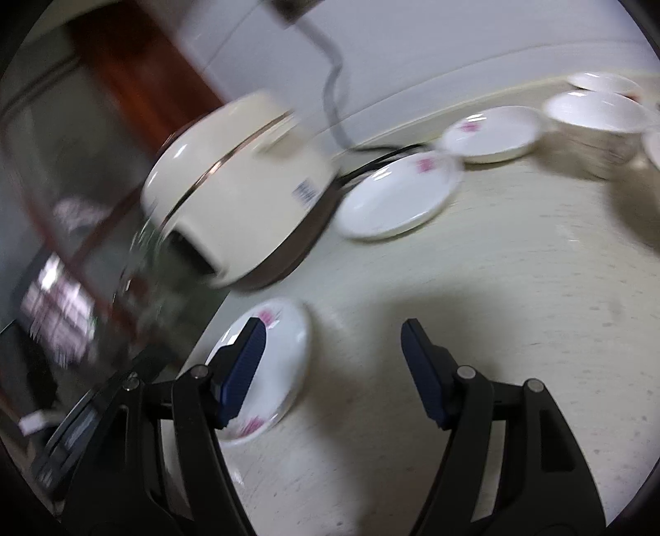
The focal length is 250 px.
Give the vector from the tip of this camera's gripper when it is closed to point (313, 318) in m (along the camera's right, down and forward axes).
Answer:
(-0.015, 0.015, 0.084)

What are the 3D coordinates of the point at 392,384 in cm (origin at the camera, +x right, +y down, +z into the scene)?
(3.6, 7.2, 12.8)

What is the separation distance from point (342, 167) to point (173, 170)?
322 mm

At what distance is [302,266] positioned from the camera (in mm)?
292

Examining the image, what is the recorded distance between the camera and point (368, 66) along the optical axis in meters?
0.317

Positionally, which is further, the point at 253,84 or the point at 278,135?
the point at 253,84

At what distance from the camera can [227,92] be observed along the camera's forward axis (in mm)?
442

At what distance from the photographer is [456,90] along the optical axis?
11.29 inches

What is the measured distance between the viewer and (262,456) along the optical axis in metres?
0.131

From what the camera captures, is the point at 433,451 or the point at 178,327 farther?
the point at 178,327

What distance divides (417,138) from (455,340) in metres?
0.355

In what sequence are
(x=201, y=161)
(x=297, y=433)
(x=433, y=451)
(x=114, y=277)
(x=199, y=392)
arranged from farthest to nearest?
(x=114, y=277)
(x=201, y=161)
(x=297, y=433)
(x=433, y=451)
(x=199, y=392)

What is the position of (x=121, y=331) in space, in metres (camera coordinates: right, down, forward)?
(-0.435, 0.153, 0.376)

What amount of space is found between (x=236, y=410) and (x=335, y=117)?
0.465m

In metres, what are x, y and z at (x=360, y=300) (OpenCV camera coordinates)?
(0.024, 0.033, 0.196)

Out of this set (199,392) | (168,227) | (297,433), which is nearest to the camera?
(199,392)

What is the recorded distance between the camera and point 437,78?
28.6cm

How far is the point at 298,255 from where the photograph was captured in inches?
12.72

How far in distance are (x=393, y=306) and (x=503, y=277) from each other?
79mm

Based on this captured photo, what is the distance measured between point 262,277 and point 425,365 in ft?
0.886

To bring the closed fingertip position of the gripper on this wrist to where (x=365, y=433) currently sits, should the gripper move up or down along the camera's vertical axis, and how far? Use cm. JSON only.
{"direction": "down", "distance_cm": 6.0}

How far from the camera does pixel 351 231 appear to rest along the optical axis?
0.872ft

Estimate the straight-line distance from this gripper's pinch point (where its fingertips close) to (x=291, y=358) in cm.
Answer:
8.1

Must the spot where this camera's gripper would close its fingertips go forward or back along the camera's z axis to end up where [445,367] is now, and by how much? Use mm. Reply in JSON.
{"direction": "back", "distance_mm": 55}

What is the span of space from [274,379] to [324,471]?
0.091 meters

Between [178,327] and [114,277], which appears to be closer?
[114,277]

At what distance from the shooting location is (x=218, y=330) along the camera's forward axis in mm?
308
